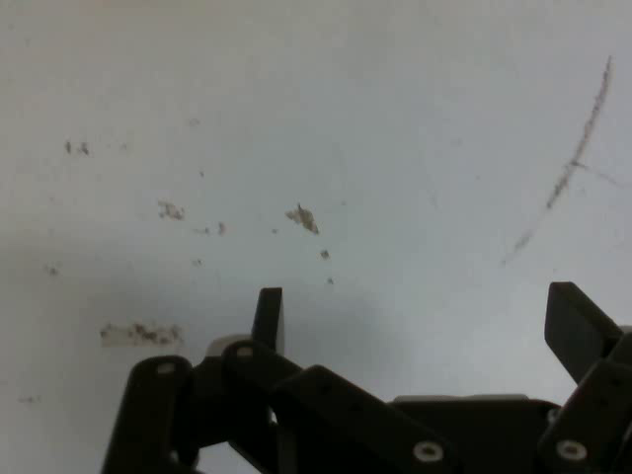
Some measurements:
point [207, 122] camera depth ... 0.342 m
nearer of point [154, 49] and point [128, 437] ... point [128, 437]
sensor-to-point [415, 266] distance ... 0.332 m
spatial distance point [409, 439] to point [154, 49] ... 0.307 m
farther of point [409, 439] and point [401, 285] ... point [401, 285]
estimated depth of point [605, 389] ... 0.110 m
